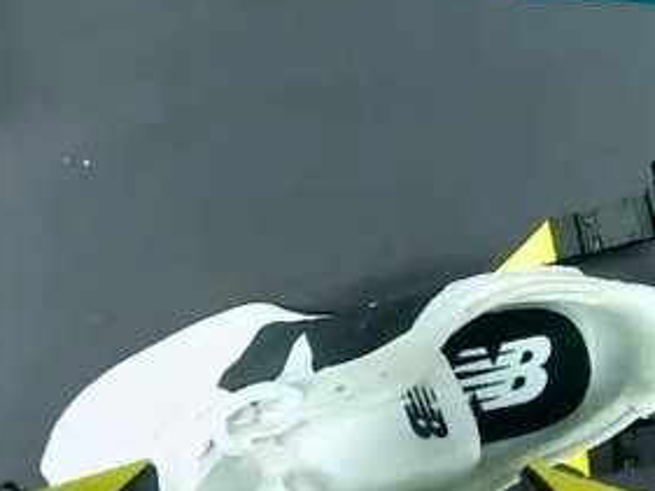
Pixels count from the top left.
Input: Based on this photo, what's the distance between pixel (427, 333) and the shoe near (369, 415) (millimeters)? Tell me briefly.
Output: Measured point to point, pixel (427, 333) and the shoe near (369, 415) are 35 millimeters apart.
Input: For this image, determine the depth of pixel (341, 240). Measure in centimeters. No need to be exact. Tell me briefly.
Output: Pixel (341, 240) is at a depth of 26 centimeters.
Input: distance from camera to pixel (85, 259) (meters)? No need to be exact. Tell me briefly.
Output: The camera is separated from pixel (85, 259) by 0.26 meters.
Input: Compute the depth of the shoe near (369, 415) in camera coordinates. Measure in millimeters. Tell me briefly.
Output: Relative to the camera, the shoe near (369, 415) sits at a depth of 161 millimeters.
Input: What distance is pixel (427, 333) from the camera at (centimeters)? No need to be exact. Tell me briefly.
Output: Pixel (427, 333) lies at roughly 17 centimeters from the camera.
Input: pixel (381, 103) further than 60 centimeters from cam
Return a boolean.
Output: False
